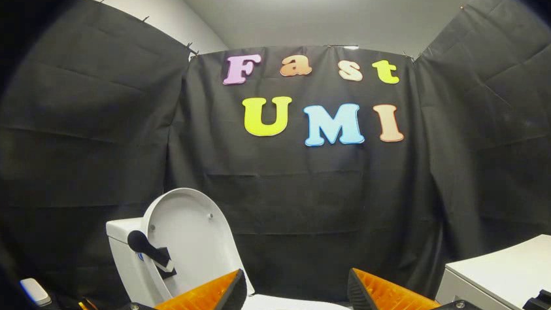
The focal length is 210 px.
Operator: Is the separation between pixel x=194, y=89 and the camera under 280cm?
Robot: Yes.
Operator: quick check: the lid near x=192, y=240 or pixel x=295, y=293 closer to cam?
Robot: That's the lid near x=192, y=240.
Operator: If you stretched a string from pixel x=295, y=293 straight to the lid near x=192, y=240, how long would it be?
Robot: Looks like 89.3cm.
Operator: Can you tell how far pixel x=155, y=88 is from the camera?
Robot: Approximately 131.6cm.
